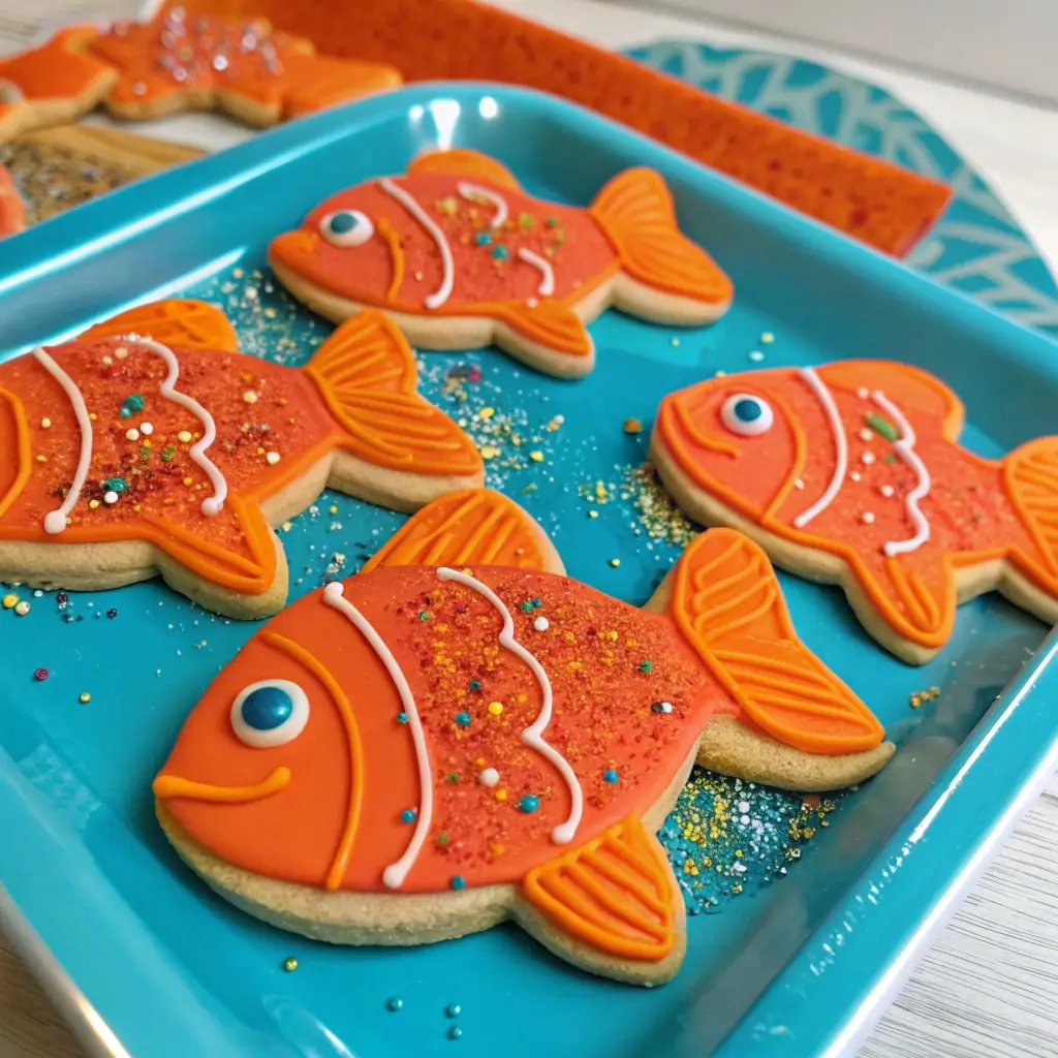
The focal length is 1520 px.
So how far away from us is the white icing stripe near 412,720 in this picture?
That's 20.0 cm.

